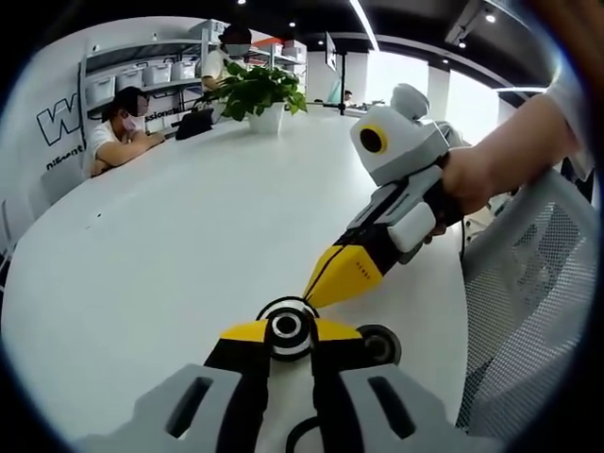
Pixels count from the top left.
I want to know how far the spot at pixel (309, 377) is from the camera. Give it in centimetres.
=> 10.8 centimetres
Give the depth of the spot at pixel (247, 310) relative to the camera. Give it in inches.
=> 5.9 inches
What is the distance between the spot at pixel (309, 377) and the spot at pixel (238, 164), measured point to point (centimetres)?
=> 42.3 centimetres
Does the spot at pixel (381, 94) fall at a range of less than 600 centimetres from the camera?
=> yes
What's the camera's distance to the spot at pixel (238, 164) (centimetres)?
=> 41.9 centimetres
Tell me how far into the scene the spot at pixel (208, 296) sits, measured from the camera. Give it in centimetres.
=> 15.6 centimetres
